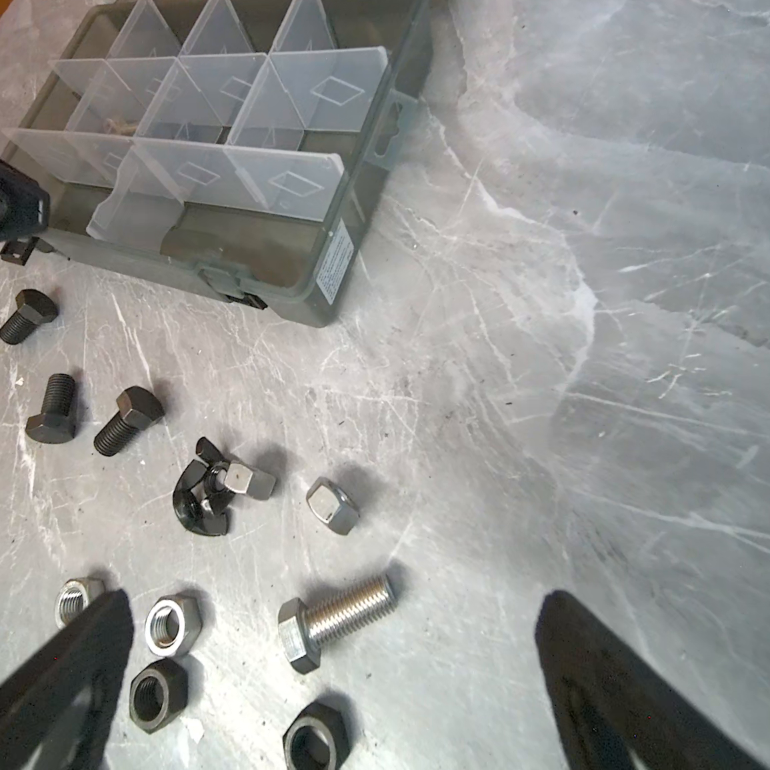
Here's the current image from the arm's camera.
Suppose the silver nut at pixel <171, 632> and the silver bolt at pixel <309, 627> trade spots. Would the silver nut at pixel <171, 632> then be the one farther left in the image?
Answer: No
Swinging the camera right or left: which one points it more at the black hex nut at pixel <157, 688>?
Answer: Left
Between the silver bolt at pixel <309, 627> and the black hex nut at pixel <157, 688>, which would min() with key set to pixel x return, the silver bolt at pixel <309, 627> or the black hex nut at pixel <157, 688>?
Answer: The black hex nut
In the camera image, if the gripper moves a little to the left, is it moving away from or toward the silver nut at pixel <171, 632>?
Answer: Toward
